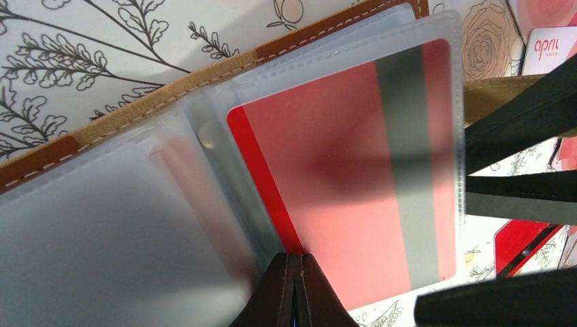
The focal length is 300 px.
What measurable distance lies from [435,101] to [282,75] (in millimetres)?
38

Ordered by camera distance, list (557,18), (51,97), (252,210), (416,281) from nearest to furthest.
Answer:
1. (51,97)
2. (252,210)
3. (416,281)
4. (557,18)

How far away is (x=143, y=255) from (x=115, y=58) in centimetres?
4.4

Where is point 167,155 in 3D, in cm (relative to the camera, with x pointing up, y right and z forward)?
(0.2, -2.7, 6.4)

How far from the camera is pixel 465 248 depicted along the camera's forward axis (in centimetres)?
16.0

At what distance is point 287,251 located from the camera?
92mm

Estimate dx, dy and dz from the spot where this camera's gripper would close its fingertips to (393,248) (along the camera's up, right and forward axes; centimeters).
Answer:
(0.6, 3.2, 0.0)

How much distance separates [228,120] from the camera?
7.0cm

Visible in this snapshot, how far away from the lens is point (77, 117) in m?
0.064

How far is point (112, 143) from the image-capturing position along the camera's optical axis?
0.200 feet

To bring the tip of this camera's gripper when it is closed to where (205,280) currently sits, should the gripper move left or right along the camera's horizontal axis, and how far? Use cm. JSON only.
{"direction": "left", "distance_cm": 2.4}

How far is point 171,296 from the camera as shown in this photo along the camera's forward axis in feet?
0.239

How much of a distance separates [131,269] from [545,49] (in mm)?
187

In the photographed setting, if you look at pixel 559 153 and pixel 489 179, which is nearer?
pixel 489 179

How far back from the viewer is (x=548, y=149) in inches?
6.66

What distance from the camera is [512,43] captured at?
0.415 ft

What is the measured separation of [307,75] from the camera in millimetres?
69

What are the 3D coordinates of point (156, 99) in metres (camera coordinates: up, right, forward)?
(0.015, -0.032, 0.070)

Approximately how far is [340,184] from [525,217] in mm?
61

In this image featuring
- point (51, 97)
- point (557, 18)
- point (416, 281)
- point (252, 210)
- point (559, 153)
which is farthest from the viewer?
point (559, 153)

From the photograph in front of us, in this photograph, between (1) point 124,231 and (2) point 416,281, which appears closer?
(1) point 124,231

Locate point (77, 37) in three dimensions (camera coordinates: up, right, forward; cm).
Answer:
(2.6, -4.4, 6.0)

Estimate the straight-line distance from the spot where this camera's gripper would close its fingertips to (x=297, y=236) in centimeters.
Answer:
1.4

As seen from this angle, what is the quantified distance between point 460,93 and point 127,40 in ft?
0.260

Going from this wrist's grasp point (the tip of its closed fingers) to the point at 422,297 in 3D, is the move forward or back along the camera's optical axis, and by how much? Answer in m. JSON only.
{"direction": "back", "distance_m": 0.035}
